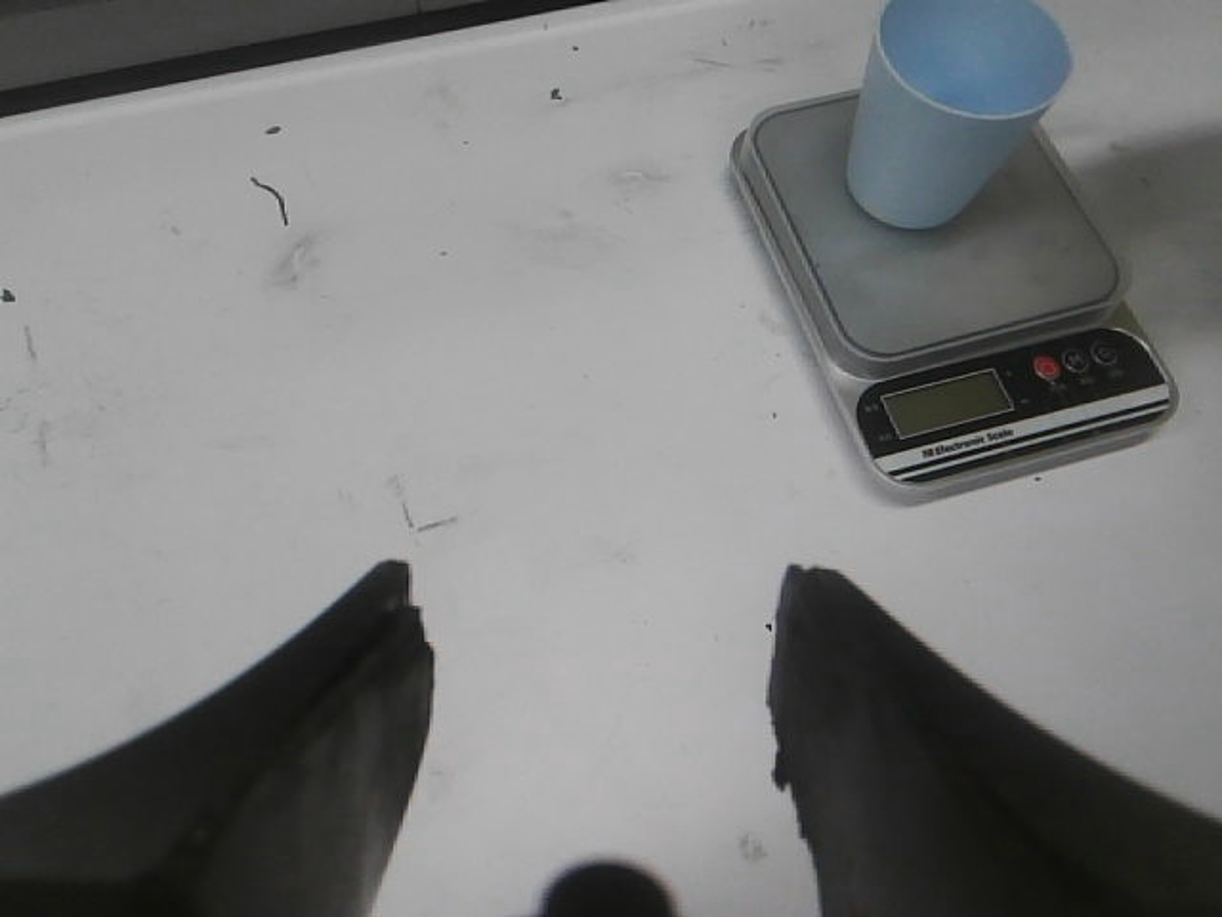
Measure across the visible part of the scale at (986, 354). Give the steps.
Physical span: about 14.2 cm
Edges: (809, 339), (1086, 214)
Span in pixels = sqrt((1086 - 809)^2 + (339 - 214)^2) = 304 px
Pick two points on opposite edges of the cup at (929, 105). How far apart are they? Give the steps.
Physical span: about 6.6 cm
Edges: (861, 90), (1028, 128)
Span in pixels = sqrt((1028 - 861)^2 + (128 - 90)^2) = 171 px
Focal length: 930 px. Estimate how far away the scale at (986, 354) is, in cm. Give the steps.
Depth = focal length * physical span / span in pixels = 930 * 14.2 / 304 = 43.4 cm
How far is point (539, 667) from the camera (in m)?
0.367
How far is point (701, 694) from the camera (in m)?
0.364
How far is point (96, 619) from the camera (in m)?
0.368
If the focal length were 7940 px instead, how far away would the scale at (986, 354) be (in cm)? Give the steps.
Depth = focal length * physical span / span in pixels = 7940 * 14.2 / 304 = 370.9 cm
